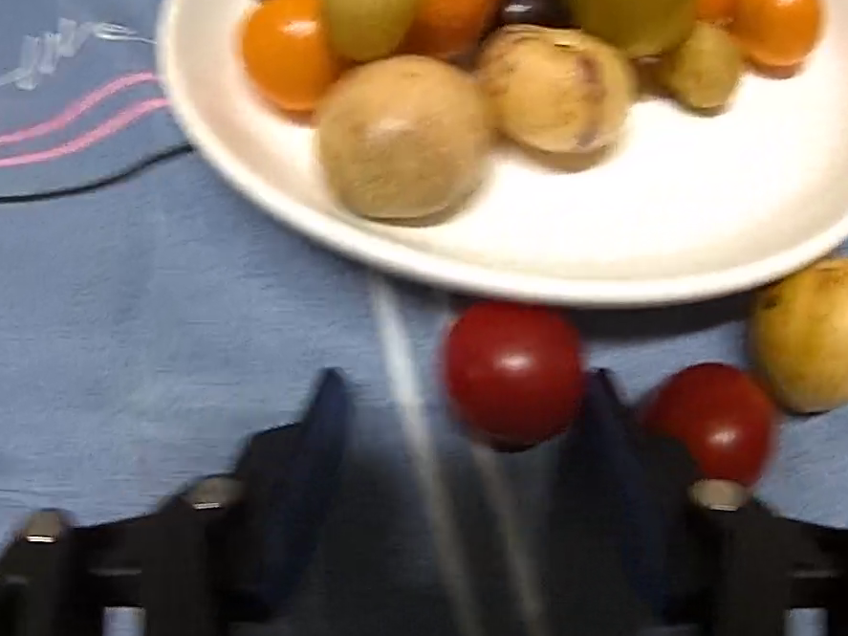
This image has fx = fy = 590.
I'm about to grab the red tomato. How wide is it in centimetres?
2.8 cm
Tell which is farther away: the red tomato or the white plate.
The white plate is further.
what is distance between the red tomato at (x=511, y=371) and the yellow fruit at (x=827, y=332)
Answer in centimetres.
Roughly 6.9 cm.
